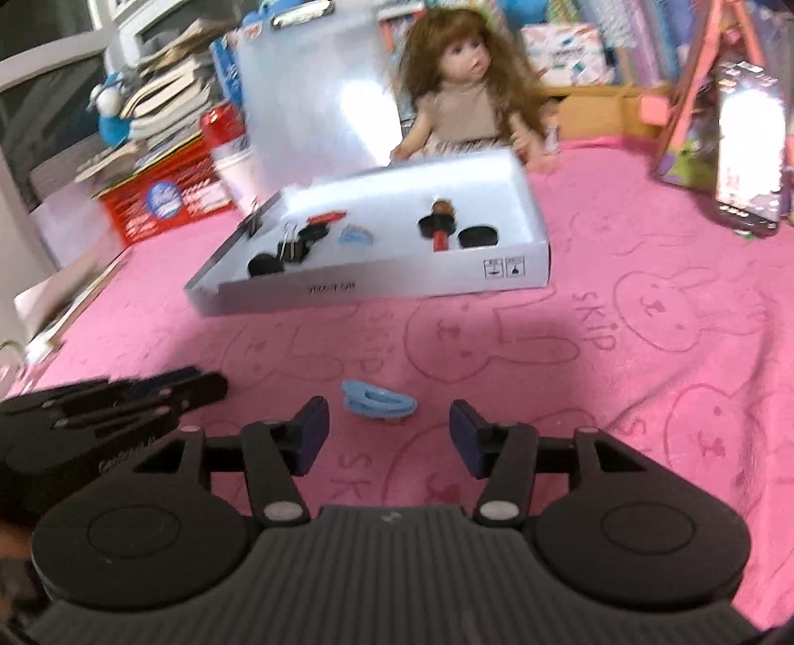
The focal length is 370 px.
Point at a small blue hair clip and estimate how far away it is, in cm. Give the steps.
Position in the image: (365, 399)
Edge pixels: (344, 393), (411, 413)
Apparent size = √((411 − 344)² + (413 − 393)²) = 70 px
Real size ≈ 3.6 cm
Depth = focal length × real size ÷ apparent size = 370 × 3.6 ÷ 70 = 19.0 cm
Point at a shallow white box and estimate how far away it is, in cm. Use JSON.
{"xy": [486, 186], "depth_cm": 37.8}
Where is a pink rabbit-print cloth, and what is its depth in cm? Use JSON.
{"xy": [657, 337], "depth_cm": 17.8}
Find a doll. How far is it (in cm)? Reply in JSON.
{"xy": [472, 88], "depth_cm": 38.7}
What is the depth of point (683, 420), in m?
0.135
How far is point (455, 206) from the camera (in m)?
0.357
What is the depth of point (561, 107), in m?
0.433
